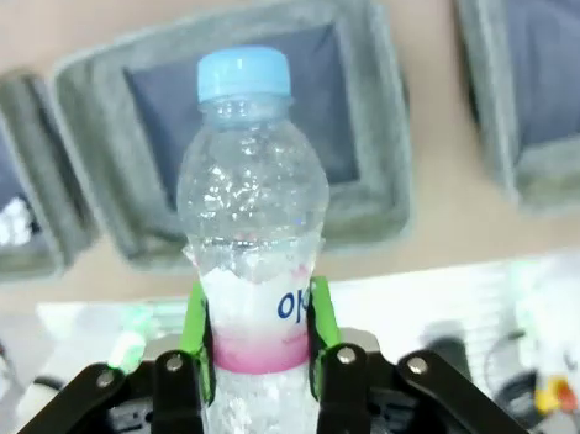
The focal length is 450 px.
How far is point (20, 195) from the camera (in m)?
0.514
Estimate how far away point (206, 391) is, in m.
0.112
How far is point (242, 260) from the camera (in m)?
0.119
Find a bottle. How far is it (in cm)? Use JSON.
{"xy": [253, 188], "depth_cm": 12.0}
